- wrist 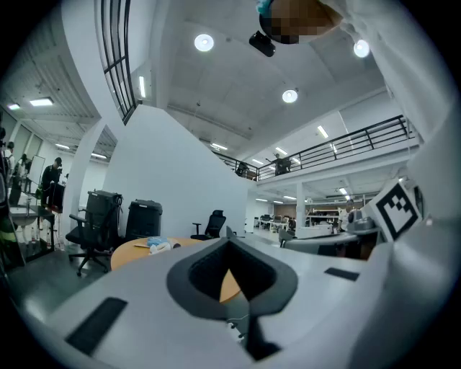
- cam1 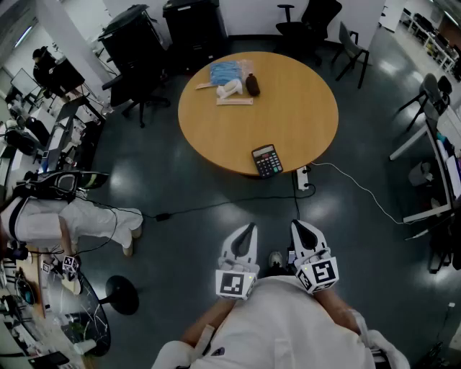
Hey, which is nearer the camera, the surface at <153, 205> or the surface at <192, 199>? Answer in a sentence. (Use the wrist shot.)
Looking at the surface at <153, 205> and the surface at <192, 199>, the camera sits closer to the surface at <153, 205>.
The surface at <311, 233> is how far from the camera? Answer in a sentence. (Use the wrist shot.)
The camera is separated from the surface at <311, 233> by 1.38 meters.
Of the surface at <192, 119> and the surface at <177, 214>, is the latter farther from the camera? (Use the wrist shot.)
no
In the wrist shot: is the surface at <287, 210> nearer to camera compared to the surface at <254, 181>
no
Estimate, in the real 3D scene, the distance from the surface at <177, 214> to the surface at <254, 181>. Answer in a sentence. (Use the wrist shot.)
The straight-line distance between the surface at <177, 214> and the surface at <254, 181> is 4.10 meters.
